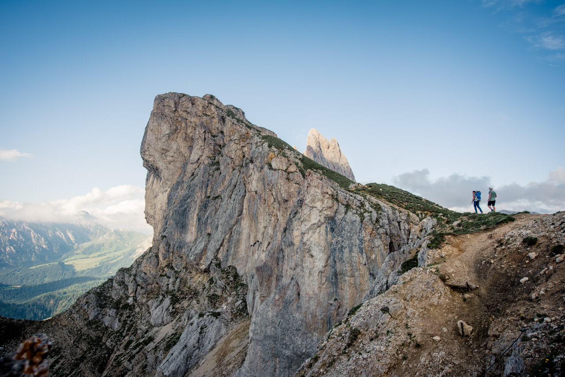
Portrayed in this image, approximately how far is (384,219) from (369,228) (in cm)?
288

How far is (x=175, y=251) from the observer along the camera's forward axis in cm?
7438

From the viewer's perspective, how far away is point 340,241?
34812mm

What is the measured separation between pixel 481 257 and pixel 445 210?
2140cm

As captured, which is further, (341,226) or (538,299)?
(341,226)

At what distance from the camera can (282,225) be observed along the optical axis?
49188 mm

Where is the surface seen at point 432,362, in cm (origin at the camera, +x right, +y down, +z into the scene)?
(818, 946, 1355)

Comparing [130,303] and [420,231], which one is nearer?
[420,231]

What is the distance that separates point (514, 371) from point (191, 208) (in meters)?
75.1

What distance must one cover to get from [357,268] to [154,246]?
6996cm

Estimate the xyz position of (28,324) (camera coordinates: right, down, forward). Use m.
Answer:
(-62.64, 33.58, 61.34)

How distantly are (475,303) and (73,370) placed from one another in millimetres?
81329

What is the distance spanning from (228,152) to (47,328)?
65506 millimetres

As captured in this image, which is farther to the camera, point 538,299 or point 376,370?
point 376,370

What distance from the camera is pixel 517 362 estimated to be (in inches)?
406

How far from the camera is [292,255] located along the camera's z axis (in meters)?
38.6

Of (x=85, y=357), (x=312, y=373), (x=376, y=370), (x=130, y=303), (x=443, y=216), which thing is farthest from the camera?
(x=130, y=303)

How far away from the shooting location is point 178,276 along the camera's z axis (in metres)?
69.6

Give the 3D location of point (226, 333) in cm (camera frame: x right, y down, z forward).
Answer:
(-1048, 2713, 4669)

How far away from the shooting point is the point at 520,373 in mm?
9992

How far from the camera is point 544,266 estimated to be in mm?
14094

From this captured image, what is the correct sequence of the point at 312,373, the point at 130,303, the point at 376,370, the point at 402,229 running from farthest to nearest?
the point at 130,303 > the point at 402,229 > the point at 312,373 > the point at 376,370

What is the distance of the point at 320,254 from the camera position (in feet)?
116
